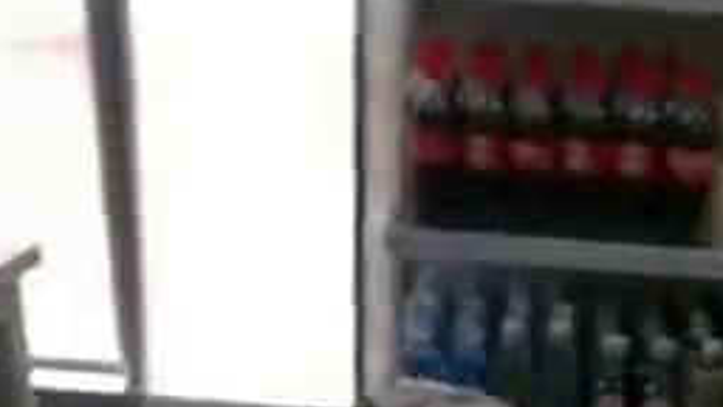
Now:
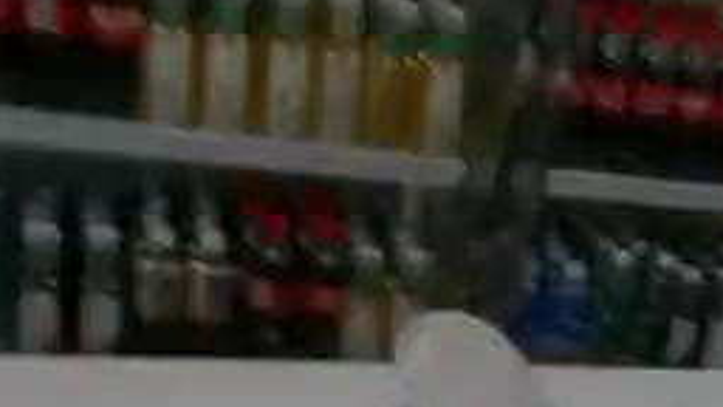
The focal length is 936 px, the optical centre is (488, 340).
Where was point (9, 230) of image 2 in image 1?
[589, 342]
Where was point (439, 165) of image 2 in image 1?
out of view
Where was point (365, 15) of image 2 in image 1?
out of view
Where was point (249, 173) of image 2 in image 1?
out of view
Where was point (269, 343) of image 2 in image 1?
out of view
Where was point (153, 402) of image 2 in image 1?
out of view
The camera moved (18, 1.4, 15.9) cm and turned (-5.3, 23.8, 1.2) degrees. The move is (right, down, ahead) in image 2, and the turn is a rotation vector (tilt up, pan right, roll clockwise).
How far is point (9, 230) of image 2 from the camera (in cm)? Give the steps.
In image 1: (589, 342)
Lens distortion: small
Corrected for the turn = (589, 342) rotated by (5.3, -23.8, -1.2) degrees = (189, 254)
Disparity in x = 189 - 9 = 180 px
Pixels from centre = 189 - 488 = -299 px
Depth = (focal length * move right - pixels from centre * move ahead) / disparity = (936 * 18 - (-299) * 15.9) / 180 = (16848 - (-4754.1)) / 180 = 21602.1 / 180 = 120.0 cm
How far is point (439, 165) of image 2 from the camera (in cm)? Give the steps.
In image 1: out of view, so can't triangulate
Depth ≈ 130.1 cm
